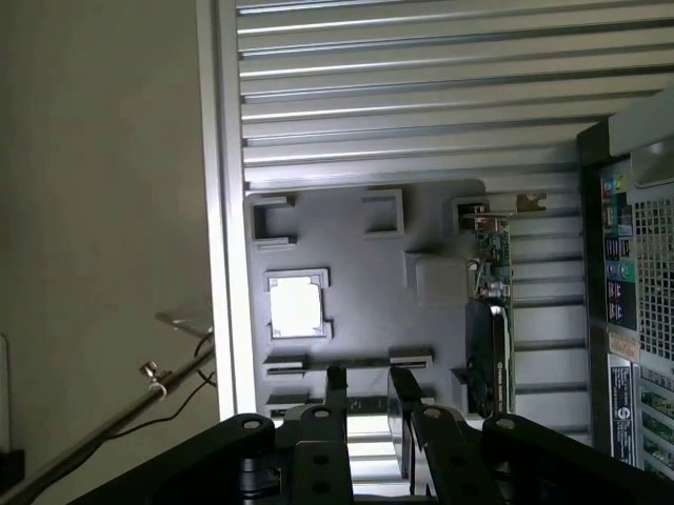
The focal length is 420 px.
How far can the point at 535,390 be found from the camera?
374 mm

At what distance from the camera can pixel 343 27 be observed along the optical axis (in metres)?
0.377

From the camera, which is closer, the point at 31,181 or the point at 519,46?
the point at 519,46

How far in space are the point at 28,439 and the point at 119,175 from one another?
0.898 m

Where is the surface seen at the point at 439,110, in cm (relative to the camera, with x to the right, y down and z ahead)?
(9.3, -13.2, 37.2)

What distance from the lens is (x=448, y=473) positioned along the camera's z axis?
0.078 m

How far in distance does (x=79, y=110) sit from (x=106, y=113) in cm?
9.3

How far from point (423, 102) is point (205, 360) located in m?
0.577

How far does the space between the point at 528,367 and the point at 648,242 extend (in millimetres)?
145

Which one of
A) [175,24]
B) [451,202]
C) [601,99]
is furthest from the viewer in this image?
[175,24]

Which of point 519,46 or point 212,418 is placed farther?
point 212,418

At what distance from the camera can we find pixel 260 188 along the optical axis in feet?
1.267

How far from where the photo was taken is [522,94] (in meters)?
0.367

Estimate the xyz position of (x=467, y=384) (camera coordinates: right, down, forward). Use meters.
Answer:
(0.107, 0.105, 0.339)

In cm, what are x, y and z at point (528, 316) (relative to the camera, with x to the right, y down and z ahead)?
(17.3, 5.3, 37.2)

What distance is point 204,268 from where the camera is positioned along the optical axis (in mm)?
1246

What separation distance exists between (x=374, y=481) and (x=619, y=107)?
0.403m

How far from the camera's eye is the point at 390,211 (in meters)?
0.368

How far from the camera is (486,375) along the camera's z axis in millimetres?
309

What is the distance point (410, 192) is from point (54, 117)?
54.14 inches

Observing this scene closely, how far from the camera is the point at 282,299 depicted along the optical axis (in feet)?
1.196

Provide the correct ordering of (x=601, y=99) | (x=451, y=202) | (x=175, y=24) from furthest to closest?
(x=175, y=24) → (x=601, y=99) → (x=451, y=202)

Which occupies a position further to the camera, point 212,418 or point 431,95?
point 212,418
